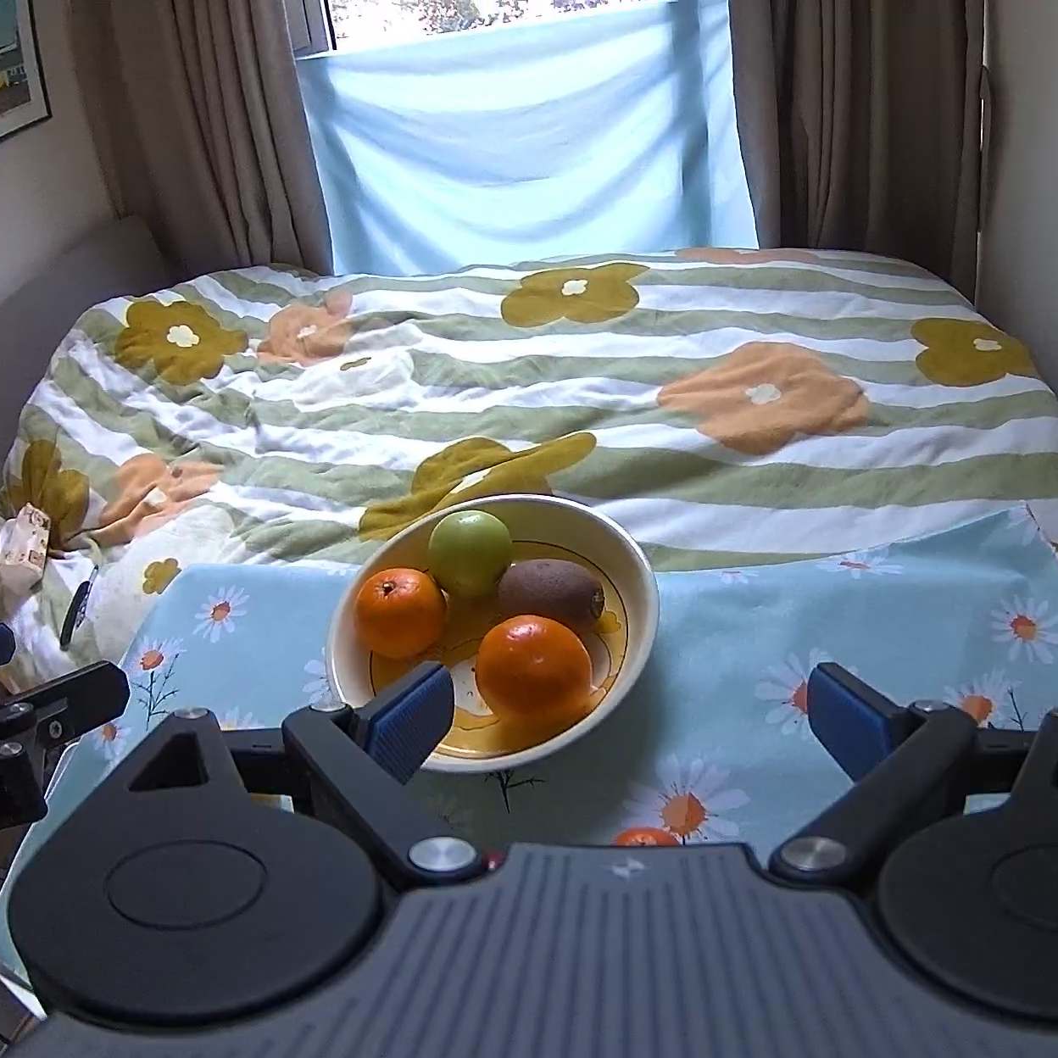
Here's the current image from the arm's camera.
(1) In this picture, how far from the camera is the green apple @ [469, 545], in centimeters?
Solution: Looks like 38 centimeters.
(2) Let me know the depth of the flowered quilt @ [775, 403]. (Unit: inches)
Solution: It's about 33 inches away.
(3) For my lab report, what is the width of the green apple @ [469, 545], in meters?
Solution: Roughly 0.05 meters.
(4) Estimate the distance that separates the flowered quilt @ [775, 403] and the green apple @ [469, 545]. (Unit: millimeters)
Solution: About 579 millimeters, straight-line.
